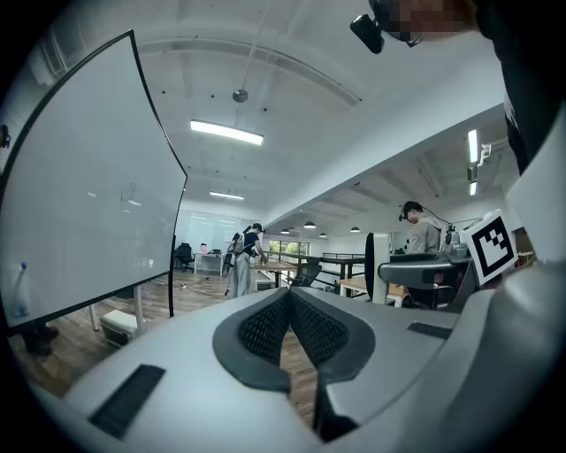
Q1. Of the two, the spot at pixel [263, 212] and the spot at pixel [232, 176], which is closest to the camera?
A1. spot at pixel [232, 176]

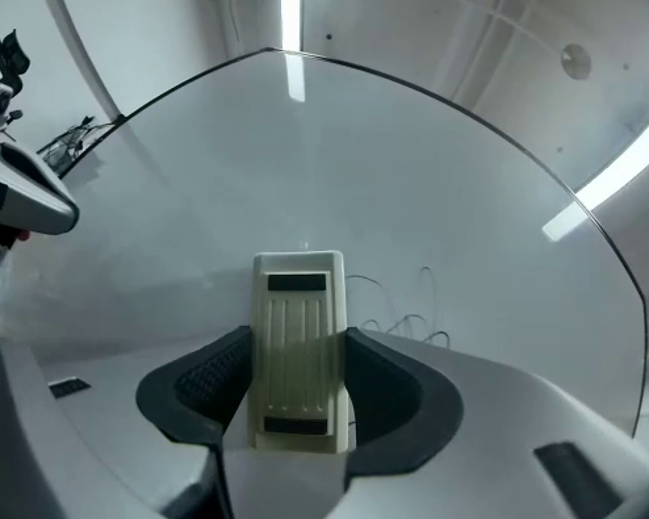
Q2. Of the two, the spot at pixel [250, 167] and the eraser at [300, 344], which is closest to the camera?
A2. eraser at [300, 344]

